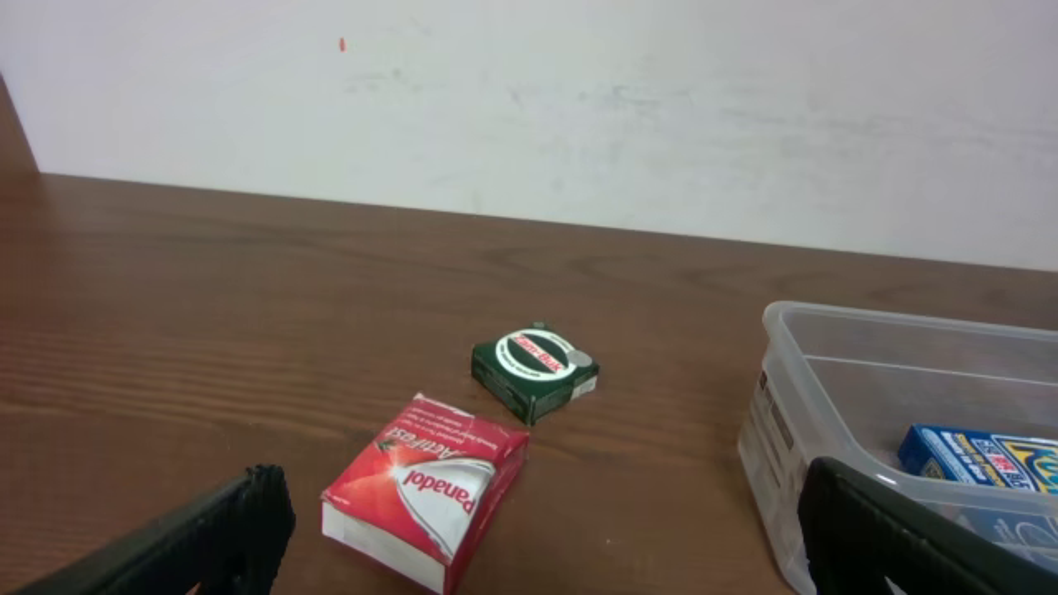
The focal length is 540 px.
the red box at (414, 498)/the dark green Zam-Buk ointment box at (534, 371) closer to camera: red box
